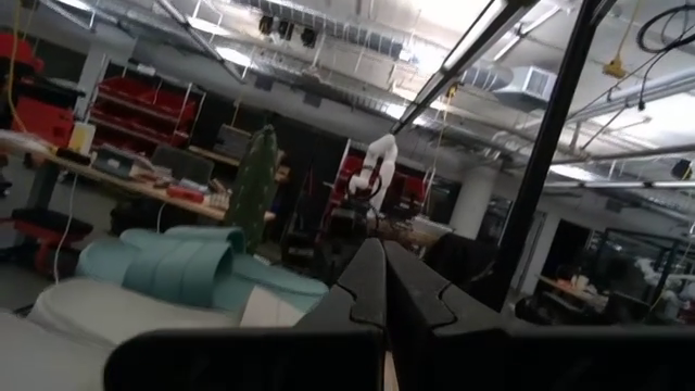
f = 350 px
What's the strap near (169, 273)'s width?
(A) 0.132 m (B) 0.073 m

(B)

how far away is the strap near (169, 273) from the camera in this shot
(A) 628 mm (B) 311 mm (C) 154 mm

(B)

